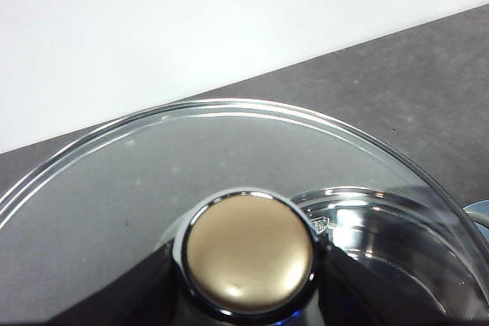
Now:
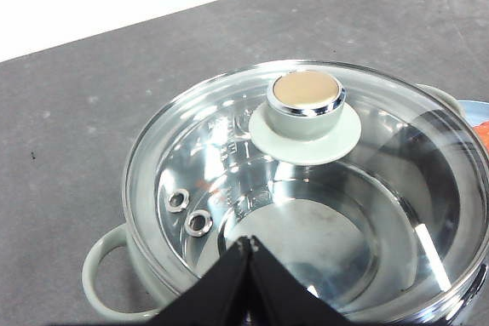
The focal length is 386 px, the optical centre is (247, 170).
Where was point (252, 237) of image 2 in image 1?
on the gripper
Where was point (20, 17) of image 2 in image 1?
[117, 89]
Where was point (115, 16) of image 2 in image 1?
[194, 85]
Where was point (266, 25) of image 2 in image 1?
[329, 96]
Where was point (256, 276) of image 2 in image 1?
on the gripper
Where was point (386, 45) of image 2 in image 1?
[445, 125]
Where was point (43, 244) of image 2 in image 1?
hidden
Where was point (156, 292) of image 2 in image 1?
out of view
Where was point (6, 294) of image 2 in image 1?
out of view
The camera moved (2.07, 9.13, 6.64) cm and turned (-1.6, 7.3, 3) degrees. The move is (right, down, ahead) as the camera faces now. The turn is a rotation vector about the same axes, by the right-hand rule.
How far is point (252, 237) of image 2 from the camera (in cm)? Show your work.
In image 1: it moves with the camera, so can't triangulate
Depth by eye ≈ 13.3 cm
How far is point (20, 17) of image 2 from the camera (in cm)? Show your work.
In image 1: (117, 89)
Lens distortion: small
With the camera's turn undone = (117, 89) rotated by (1.6, -7.3, -3) degrees = (54, 82)
Shift in y = 82 − 17 = 65 px
Pixels from centre = 82 − 170 = -88 px
Depth = (focal length × move down − pixels from centre × move ahead) / shift = (386 × 9.13 − (-88) × 6.64) / 65 = (3524.18 − (-584.32)) / 65 = 4108.5 / 65 = 63.2 cm
